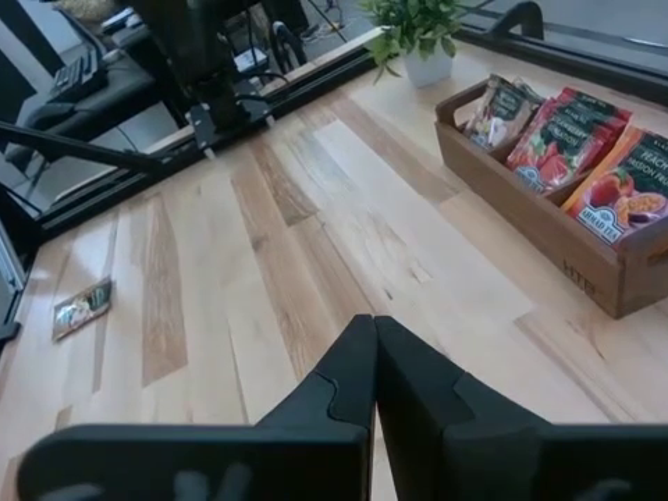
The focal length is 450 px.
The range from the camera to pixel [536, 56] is 55.1 centimeters.
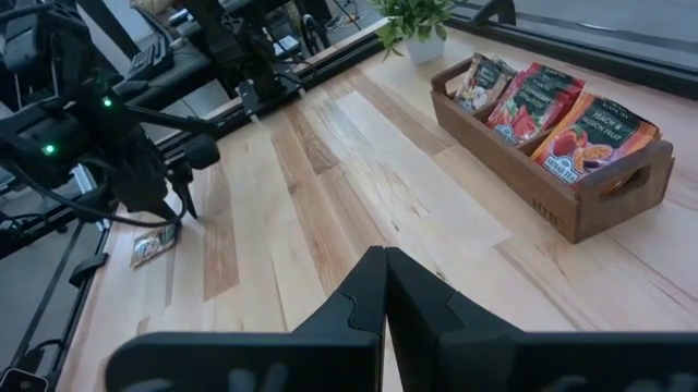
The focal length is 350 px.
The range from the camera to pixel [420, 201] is 38.1 centimeters.
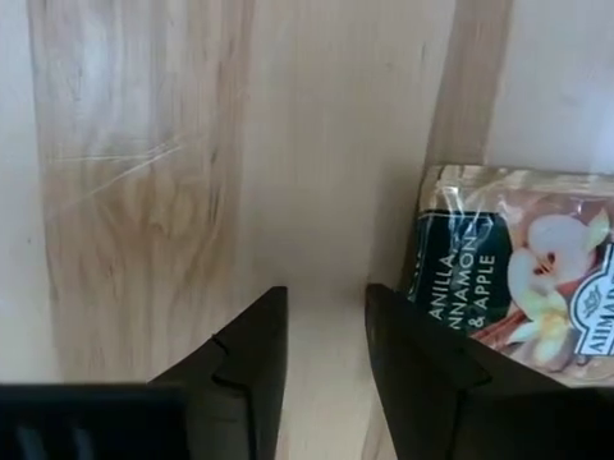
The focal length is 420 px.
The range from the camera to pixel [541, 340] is 12.3 centimeters.
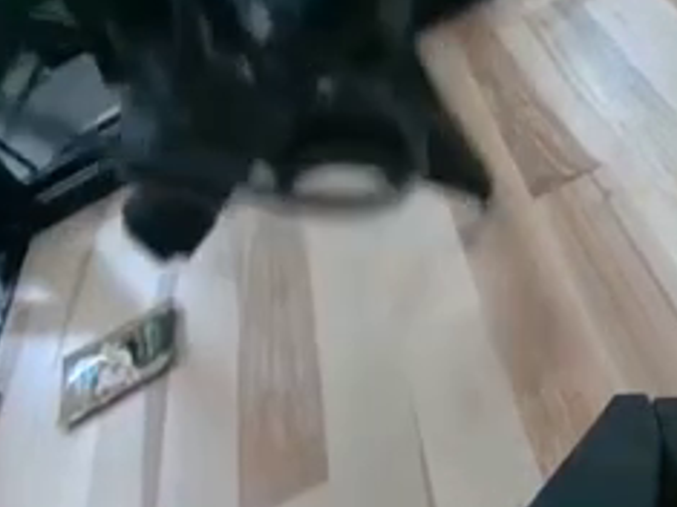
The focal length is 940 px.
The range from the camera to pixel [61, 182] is 80.8 centimeters.
